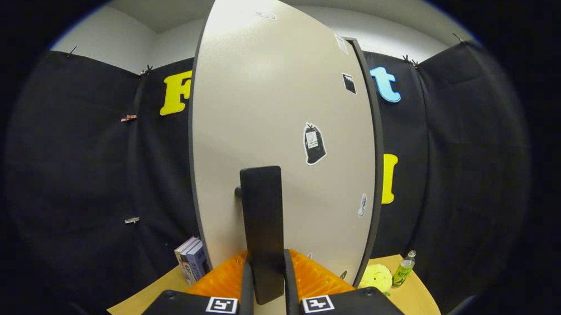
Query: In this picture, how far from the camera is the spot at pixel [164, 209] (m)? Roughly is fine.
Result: ~0.91m
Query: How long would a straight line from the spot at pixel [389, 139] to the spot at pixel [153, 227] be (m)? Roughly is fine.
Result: ~1.61m
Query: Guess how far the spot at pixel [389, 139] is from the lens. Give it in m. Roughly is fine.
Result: ~0.94m
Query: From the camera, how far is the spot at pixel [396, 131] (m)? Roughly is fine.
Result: ~0.93m
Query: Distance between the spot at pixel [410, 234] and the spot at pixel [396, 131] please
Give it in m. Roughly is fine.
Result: ~0.79m
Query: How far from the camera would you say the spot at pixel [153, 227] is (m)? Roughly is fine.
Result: ~0.90m
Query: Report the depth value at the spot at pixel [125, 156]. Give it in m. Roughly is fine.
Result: ~0.85m
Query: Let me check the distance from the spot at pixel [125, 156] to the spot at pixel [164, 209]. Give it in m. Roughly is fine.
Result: ~0.48m
